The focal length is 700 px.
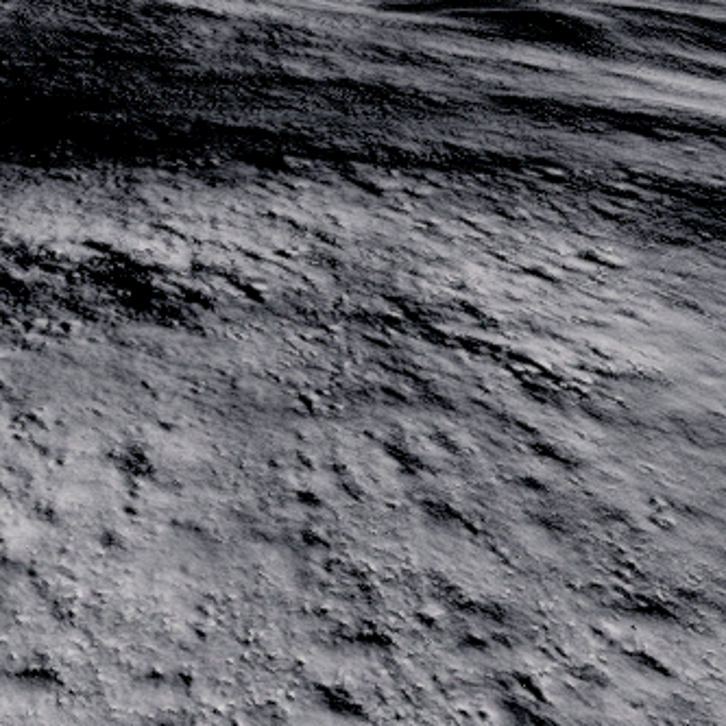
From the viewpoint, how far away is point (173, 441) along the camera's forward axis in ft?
44.5

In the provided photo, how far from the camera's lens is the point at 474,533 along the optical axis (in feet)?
37.2

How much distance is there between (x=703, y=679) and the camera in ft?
28.9

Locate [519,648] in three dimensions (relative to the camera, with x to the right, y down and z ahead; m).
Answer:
(2.14, 3.87, 9.17)

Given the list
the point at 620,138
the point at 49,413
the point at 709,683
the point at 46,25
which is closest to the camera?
the point at 709,683

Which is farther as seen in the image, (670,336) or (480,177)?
(480,177)

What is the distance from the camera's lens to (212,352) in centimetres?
1720

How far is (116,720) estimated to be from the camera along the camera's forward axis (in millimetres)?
8043

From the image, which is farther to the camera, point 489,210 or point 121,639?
point 489,210

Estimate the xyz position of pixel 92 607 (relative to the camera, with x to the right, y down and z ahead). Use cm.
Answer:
(-367, 335, 963)

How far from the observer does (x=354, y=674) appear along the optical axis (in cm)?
869

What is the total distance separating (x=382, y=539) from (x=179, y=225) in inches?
750

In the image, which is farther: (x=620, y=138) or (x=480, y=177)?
(x=620, y=138)

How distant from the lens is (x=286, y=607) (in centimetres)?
972

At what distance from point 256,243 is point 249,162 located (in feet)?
38.6

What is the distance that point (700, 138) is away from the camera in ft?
137

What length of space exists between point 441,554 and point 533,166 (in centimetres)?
2932

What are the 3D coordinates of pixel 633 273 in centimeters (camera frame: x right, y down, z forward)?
(941, -307, 2378)

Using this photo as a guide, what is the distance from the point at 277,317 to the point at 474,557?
10.3 metres

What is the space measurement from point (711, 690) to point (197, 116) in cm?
4108

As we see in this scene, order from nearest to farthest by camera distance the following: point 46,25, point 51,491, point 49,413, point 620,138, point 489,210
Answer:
point 51,491 → point 49,413 → point 489,210 → point 620,138 → point 46,25

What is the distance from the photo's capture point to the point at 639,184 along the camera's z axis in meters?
33.7

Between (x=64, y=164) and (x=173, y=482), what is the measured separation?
2813 cm
